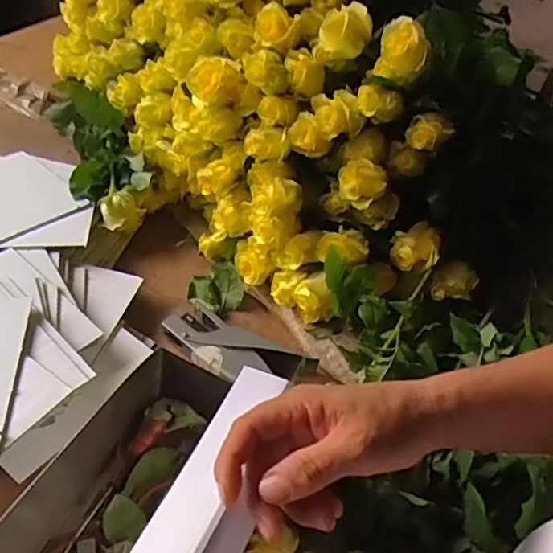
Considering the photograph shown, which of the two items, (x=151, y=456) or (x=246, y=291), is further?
(x=246, y=291)

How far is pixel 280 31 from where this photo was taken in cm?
57.5

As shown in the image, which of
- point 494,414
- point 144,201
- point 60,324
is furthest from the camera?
point 144,201

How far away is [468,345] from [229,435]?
0.28 m

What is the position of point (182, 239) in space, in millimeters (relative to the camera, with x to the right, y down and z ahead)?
(-111, -44, 663)

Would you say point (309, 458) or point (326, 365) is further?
point (326, 365)

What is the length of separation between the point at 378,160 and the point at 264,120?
0.401ft

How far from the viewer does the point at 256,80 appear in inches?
21.89

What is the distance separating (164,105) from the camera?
0.68 m

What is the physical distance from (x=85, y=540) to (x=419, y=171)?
0.43m

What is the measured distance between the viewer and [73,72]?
877 mm

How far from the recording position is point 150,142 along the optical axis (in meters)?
0.68

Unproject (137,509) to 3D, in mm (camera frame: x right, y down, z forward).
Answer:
(-106, 177, 427)

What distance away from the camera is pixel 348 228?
22.14 inches

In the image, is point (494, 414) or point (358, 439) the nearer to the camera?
point (358, 439)

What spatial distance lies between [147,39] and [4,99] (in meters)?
0.29

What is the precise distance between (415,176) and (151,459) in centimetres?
36.2

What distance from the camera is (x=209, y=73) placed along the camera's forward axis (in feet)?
1.88

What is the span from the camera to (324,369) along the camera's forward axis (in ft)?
1.82

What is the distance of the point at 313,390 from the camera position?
30.0cm

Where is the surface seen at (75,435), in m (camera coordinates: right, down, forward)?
(-0.166, 0.131, 0.465)

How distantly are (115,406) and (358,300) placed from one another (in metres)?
0.24

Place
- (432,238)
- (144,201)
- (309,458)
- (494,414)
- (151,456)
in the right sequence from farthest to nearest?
(144,201), (432,238), (151,456), (494,414), (309,458)
